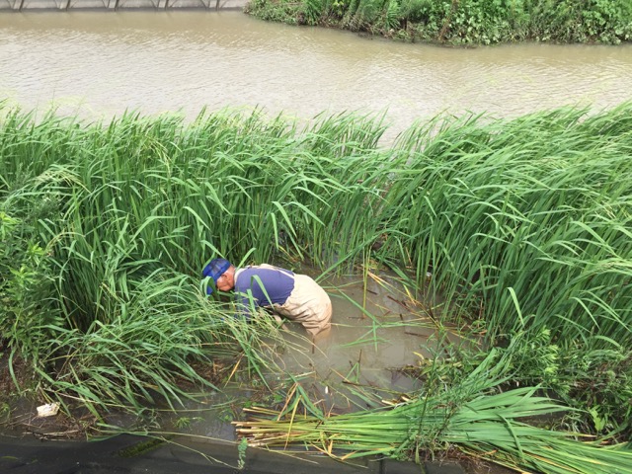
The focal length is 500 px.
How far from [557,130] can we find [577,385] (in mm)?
1890

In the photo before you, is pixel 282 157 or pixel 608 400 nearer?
pixel 608 400

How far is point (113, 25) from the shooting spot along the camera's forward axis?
7.84 m

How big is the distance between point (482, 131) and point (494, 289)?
118cm

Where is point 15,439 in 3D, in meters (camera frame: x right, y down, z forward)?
(-1.26, 0.85, 2.10)

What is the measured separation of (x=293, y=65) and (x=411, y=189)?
419cm

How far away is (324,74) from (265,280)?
14.3 ft

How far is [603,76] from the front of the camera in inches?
260

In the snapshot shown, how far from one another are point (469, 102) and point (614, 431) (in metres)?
4.06

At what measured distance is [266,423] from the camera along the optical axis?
7.42 ft

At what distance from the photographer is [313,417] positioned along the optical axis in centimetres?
231

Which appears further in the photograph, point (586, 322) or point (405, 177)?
point (405, 177)

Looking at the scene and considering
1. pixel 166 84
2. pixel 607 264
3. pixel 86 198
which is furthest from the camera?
pixel 166 84

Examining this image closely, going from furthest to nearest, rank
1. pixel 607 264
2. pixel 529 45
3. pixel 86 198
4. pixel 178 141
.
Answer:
1. pixel 529 45
2. pixel 178 141
3. pixel 86 198
4. pixel 607 264

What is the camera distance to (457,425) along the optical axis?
2.13m

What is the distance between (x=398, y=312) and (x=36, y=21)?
7.80 m

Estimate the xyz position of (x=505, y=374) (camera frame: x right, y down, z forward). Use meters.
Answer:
(0.94, 0.68, 2.49)

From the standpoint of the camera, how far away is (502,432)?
215 centimetres

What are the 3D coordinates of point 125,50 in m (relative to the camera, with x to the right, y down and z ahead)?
(-2.61, -2.56, 6.90)

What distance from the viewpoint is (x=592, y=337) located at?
8.00ft

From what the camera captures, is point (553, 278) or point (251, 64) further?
point (251, 64)

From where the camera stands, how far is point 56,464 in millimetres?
1921

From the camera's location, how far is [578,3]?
7.72 m
